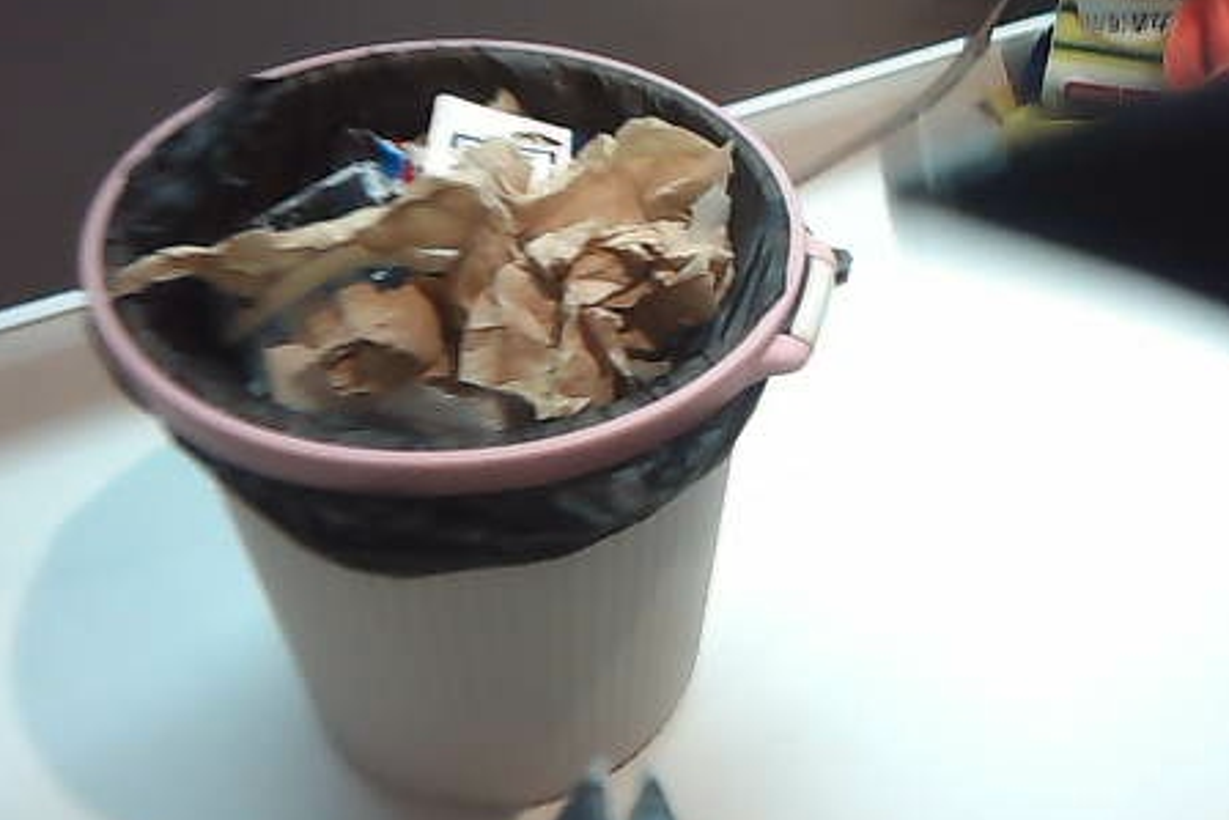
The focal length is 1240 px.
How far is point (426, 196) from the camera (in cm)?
40.2
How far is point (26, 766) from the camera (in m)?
0.556
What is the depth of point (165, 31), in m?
0.688
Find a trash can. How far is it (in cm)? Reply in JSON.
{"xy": [486, 601], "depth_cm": 43.2}
